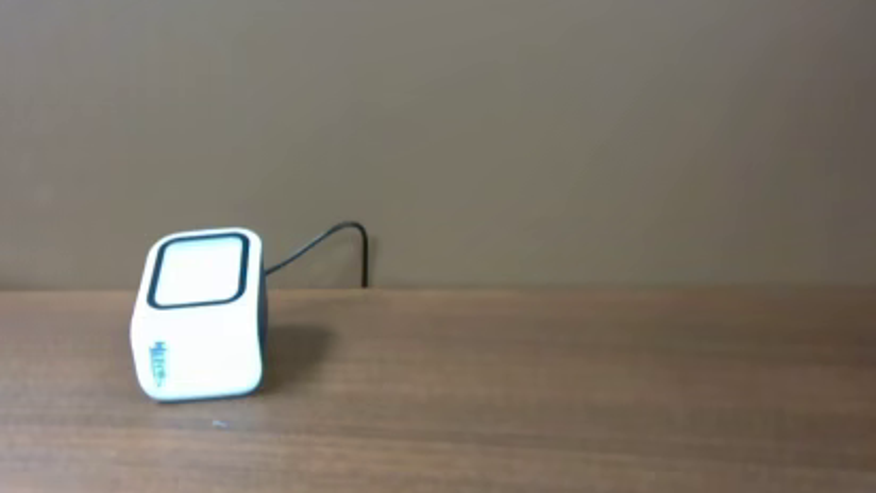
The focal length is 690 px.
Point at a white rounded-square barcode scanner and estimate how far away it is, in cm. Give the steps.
Location: (200, 313)
Edges: (133, 319), (267, 310)
Apparent span = √((267 − 133)² + (319 − 310)²) = 134 px
Physical span ≈ 9.3 cm
Distance = focal length × physical span ÷ apparent span = 690 × 9.3 ÷ 134 = 47.9 cm
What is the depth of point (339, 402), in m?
0.48
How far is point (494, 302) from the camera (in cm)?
60.4
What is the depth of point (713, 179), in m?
0.56
